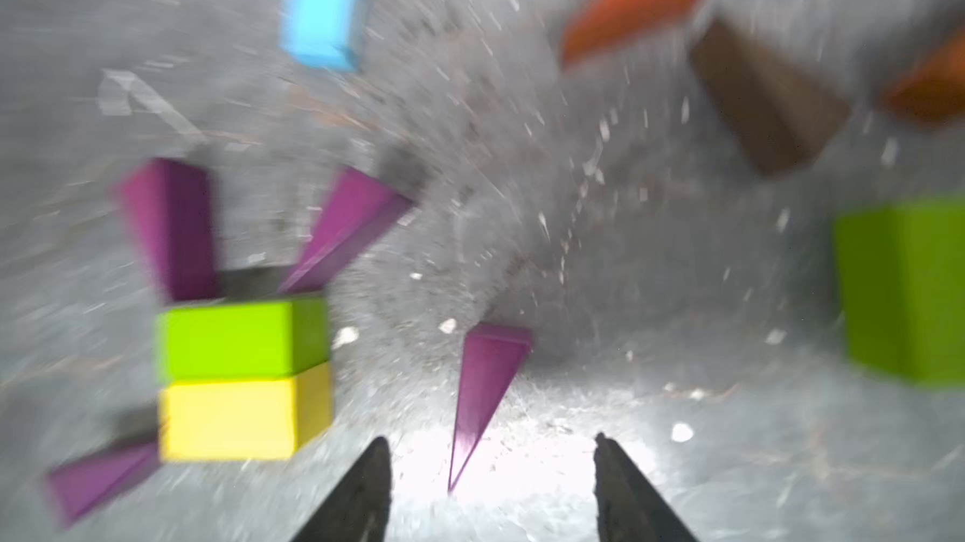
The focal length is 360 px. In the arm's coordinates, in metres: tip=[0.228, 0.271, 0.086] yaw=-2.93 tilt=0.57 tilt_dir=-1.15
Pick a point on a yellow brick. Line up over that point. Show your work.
Yellow brick: pixel (224, 420)
Going straight down, the gripper lands at: (521, 379)
Offset right in the image ≈ -0.124 m
Offset up in the image ≈ -0.013 m
Image right, in the arm's axes = (cos(yaw), sin(yaw)) = (cos(-2.93), sin(-2.93)) = (-0.978, -0.210)
Image up, in the arm's axes = (-sin(yaw), cos(yaw)) = (0.210, -0.978)
Move = offset right × image right + offset up × image up = -0.124 × (-0.978, -0.210) + (-0.013) × (0.210, -0.978) = (0.119, 0.039) m
Goal = tip + move = (0.228, 0.271) + (0.119, 0.039) = (0.347, 0.310) m
Distance to move = √(0.119² + 0.039²) = 0.125 m
Already lined up (within 0.02 m)? 0.125 ≥ 0.02, so no
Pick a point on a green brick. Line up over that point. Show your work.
Green brick: pixel (263, 339)
Going straight down, the gripper lands at: (521, 379)
Offset right in the image ≈ -0.106 m
Offset up in the image ≈ 0.019 m
Image right, in the arm's axes = (cos(yaw), sin(yaw)) = (cos(-2.93), sin(-2.93)) = (-0.978, -0.210)
Image up, in the arm's axes = (-sin(yaw), cos(yaw)) = (0.210, -0.978)
Move = offset right × image right + offset up × image up = -0.106 × (-0.978, -0.210) + 0.019 × (0.210, -0.978) = (0.108, 0.004) m
Goal = tip + move = (0.228, 0.271) + (0.108, 0.004) = (0.336, 0.275) m
Distance to move = √(0.108² + 0.004²) = 0.108 m
Already lined up (within 0.02 m)? 0.108 ≥ 0.02, so no
